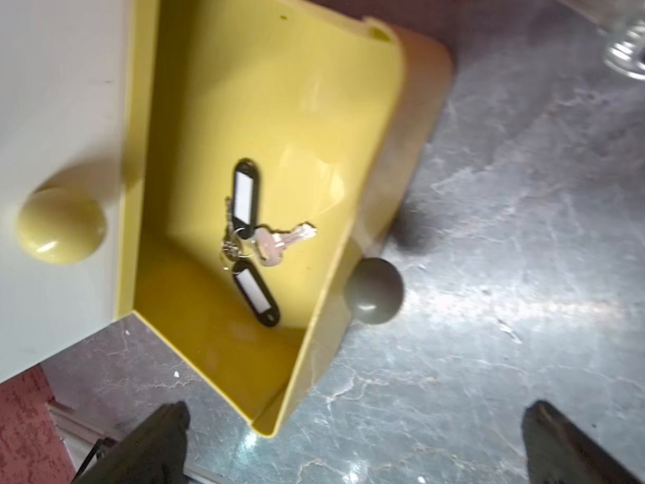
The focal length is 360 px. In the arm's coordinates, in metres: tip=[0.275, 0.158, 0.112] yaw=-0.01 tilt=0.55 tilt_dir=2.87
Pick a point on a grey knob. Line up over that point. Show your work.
Grey knob: at (371, 290)
Going straight down, the gripper lands at: (456, 270)
Error right in the image ≈ -0.025 m
Error up in the image ≈ 0.004 m
Image right, in the arm's axes = (cos(yaw), sin(yaw)) = (cos(-0.01), sin(-0.01)) = (1.000, -0.010)
Image up, in the arm's axes = (-sin(yaw), cos(yaw)) = (0.010, 1.000)
Move = error right · image right + error up · image up = -0.025 · (1.000, -0.010) + 0.004 · (0.010, 1.000) = (-0.025, 0.004) m
Goal = tip + move = (0.275, 0.158) + (-0.025, 0.004) = (0.250, 0.162) m
Length of the move = √((-0.025)² + 0.004²) = 0.025 m
Lined up to begin with (within 0.02 m)? 0.025 ≥ 0.02, so no
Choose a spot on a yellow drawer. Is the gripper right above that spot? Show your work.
Yellow drawer: at (264, 94)
Going straight down, the gripper lands at: (456, 270)
Error right in the image ≈ -0.113 m
Error up in the image ≈ 0.078 m
Image right, in the arm's axes = (cos(yaw), sin(yaw)) = (cos(-0.01), sin(-0.01)) = (1.000, -0.010)
Image up, in the arm's axes = (-sin(yaw), cos(yaw)) = (0.010, 1.000)
Move = error right · image right + error up · image up = -0.113 · (1.000, -0.010) + 0.078 · (0.010, 1.000) = (-0.112, 0.079) m
Goal = tip + move = (0.275, 0.158) + (-0.112, 0.079) = (0.163, 0.237) m
Length of the move = √((-0.112)² + 0.079²) = 0.137 m
Lined up (within 0.02 m)? 0.137 ≥ 0.02, so no
